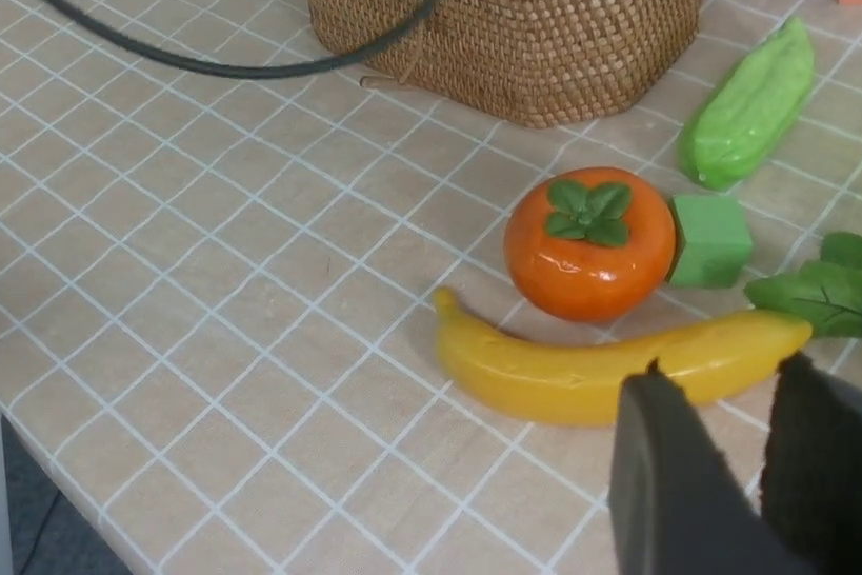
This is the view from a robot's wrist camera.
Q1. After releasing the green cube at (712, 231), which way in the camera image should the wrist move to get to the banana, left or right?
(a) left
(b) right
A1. a

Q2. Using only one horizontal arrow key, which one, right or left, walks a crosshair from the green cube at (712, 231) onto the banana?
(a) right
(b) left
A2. b

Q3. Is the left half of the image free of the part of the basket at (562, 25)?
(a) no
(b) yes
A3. b

